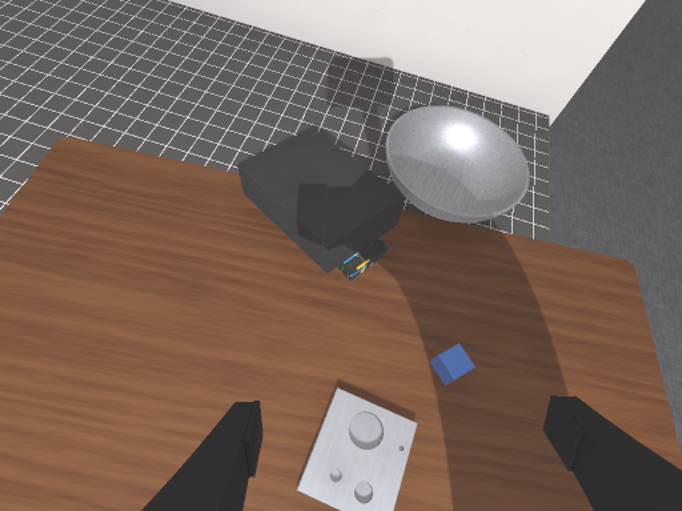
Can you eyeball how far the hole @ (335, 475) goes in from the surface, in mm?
5 mm
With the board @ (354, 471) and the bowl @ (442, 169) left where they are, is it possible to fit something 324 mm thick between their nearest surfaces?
no
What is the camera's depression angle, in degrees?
59 degrees
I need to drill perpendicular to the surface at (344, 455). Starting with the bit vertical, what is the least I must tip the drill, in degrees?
0 degrees
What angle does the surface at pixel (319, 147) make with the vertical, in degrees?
80 degrees
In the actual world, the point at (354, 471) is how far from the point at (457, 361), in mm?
127 mm
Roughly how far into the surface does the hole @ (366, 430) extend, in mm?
7 mm
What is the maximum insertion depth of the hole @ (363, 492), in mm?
5 mm
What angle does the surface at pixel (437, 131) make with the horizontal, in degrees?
53 degrees
